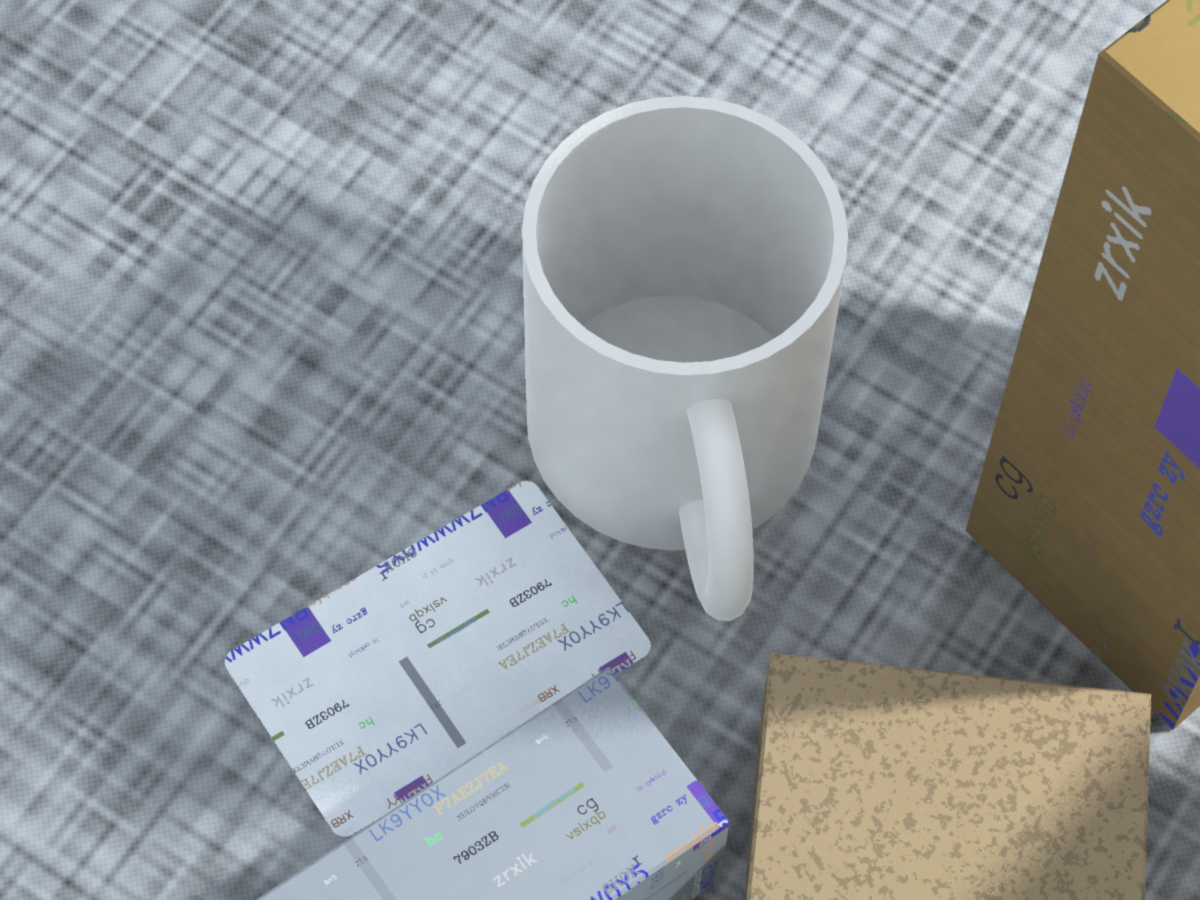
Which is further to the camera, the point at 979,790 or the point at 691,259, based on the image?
the point at 691,259

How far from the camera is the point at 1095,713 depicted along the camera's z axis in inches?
25.53

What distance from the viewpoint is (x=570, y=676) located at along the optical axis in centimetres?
68.4

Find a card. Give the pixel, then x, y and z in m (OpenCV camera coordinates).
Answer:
(434, 656), at (-0.038, 0.048, 0.686)

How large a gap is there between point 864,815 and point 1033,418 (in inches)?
3.67

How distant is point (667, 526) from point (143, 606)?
0.408 ft

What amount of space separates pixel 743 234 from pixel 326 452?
0.11 m

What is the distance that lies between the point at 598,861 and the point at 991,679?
0.323 feet

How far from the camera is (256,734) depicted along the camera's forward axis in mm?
678

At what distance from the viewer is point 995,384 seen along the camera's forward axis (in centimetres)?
72.1

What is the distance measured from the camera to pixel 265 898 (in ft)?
2.03

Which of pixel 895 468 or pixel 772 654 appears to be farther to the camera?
pixel 895 468

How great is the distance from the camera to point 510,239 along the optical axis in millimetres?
739

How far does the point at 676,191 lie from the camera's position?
685 mm

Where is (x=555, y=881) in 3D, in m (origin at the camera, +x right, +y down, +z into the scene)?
(-0.009, 0.091, 0.621)

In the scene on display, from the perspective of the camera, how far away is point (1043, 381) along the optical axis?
0.62m

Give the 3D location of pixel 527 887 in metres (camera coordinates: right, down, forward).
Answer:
(-0.015, 0.092, 0.620)
